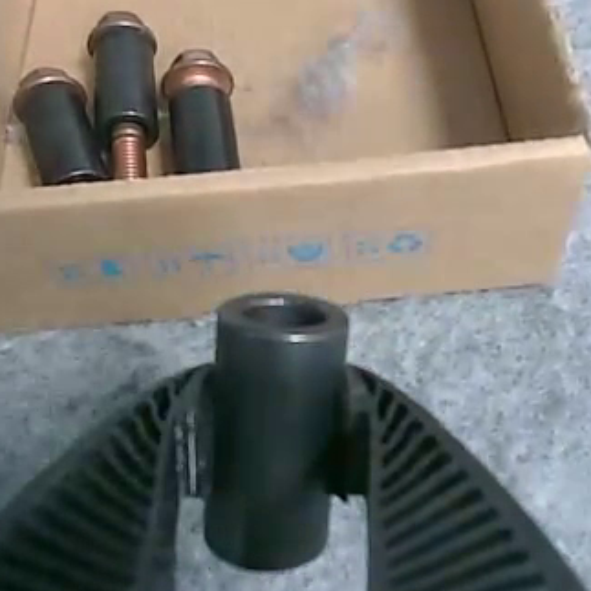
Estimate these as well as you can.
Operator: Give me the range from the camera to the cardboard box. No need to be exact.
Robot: around 0.18 m
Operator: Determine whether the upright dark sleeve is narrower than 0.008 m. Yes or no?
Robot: no
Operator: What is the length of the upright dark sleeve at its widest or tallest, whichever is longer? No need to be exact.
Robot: around 0.04 m
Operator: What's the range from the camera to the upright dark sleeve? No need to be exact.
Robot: around 0.12 m
